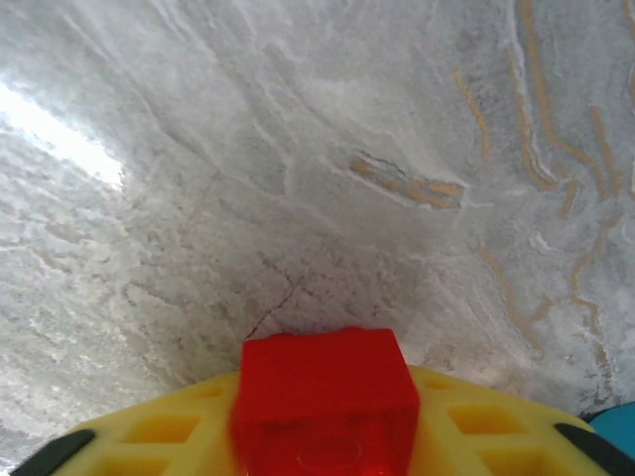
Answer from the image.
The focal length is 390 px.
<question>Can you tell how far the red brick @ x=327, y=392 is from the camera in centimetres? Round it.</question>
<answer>Estimated at 7 cm.</answer>
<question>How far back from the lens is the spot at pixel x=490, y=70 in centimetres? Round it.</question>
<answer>It's 6 cm away.</answer>
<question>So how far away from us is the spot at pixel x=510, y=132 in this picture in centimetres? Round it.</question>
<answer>Its depth is about 7 cm.</answer>
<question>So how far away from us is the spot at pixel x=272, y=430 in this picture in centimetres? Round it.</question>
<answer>Its depth is about 7 cm.</answer>
